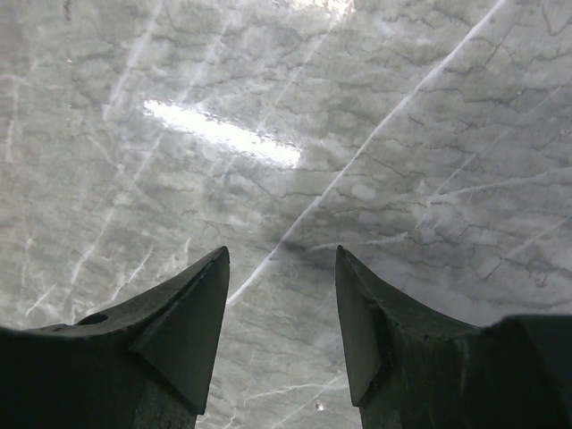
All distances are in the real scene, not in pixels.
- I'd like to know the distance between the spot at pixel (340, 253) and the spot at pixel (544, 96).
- 9.1 cm
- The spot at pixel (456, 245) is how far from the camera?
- The camera is 14.8 cm from the spot at pixel (456, 245).
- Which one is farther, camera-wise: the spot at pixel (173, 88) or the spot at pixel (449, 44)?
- I think the spot at pixel (173, 88).
